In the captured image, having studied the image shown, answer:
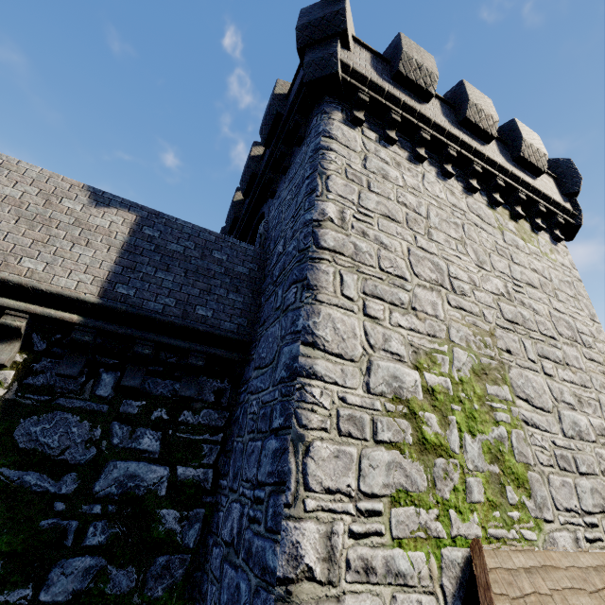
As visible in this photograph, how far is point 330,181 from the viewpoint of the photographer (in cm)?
604

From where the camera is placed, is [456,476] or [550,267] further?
[550,267]

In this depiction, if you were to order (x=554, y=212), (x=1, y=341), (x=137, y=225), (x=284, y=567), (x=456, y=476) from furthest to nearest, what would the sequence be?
(x=554, y=212), (x=137, y=225), (x=1, y=341), (x=456, y=476), (x=284, y=567)

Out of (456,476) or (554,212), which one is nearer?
(456,476)

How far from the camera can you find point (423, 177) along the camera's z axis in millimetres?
7828

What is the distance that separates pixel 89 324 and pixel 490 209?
409 inches

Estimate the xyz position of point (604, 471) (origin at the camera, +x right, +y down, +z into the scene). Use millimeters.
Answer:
(6002, 3353, 6012)

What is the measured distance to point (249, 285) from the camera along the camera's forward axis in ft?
23.3

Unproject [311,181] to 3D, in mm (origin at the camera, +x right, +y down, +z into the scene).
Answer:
(183, -2451, 6152)

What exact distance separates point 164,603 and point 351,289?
18.7ft

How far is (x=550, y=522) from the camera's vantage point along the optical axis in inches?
190

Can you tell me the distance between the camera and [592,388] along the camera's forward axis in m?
7.16

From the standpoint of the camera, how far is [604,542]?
518cm

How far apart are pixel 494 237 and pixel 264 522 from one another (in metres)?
8.53

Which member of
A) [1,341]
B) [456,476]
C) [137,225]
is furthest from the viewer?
[137,225]

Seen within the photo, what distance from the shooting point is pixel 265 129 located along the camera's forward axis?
1017 centimetres

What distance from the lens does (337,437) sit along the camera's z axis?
385 centimetres

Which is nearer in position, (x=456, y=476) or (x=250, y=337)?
(x=456, y=476)

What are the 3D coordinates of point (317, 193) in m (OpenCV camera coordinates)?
(0.28, -2.11, 5.85)

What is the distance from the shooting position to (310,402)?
12.9 ft

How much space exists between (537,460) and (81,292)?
864cm

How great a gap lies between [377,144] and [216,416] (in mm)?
7327

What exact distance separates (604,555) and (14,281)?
10.8 meters
